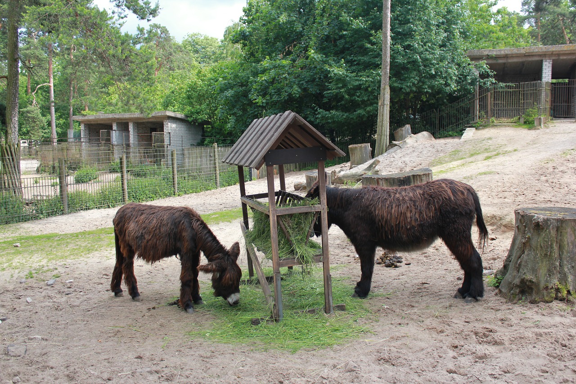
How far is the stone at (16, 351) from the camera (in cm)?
387.1
